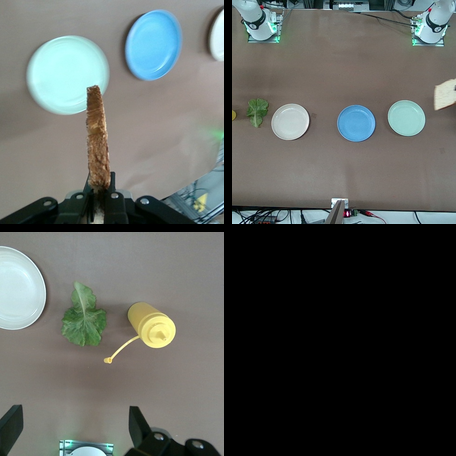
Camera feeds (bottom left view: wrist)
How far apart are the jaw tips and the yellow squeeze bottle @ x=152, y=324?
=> 21.8 centimeters
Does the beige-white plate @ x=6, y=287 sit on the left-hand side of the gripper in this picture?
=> Yes
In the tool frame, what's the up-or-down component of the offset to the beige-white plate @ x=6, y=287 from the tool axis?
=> Up 17.2 centimeters
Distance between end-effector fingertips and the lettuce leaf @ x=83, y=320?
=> 33.1 centimeters
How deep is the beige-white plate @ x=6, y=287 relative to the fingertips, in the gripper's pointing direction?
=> 31.9 centimeters
